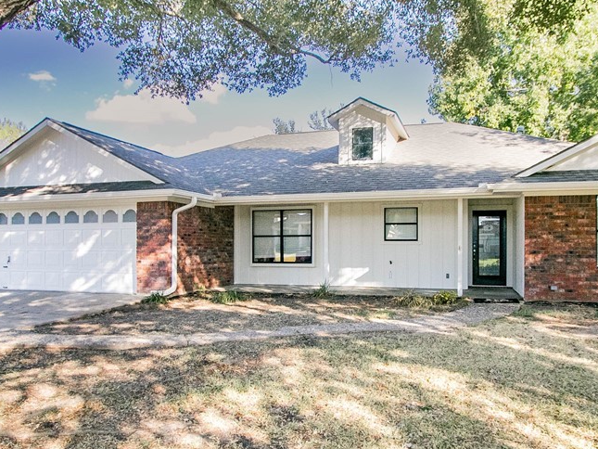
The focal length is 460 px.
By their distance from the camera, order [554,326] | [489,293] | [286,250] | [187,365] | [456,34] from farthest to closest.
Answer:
[286,250] → [489,293] → [456,34] → [554,326] → [187,365]

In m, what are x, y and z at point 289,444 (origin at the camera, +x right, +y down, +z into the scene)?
(-0.06, 1.70, 3.45)

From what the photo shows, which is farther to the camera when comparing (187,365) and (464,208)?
(464,208)

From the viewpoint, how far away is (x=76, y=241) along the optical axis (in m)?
12.6

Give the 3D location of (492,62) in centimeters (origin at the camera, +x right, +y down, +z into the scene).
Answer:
(960, -792, 2200)

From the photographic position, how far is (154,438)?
3730 mm

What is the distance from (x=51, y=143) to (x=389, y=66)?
901cm

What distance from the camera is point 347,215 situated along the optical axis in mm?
12540

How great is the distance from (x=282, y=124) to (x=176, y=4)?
39.1 m

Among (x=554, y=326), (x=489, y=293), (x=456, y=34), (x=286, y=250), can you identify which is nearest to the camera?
(x=554, y=326)

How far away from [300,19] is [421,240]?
595cm

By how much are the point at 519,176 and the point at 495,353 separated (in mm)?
5124

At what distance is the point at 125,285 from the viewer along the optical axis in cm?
1195

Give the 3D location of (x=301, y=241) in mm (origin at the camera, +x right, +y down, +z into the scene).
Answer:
(143, 519, 13041)

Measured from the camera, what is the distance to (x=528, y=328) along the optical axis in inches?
280

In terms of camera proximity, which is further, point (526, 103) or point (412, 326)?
point (526, 103)

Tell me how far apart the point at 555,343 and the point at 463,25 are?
603 centimetres

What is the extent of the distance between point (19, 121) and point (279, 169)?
44765mm

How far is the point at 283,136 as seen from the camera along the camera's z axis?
58.2ft

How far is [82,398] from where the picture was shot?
4.75 meters

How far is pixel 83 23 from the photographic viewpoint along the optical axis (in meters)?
9.43

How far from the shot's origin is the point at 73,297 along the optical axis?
1159 cm

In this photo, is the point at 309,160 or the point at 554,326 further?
the point at 309,160
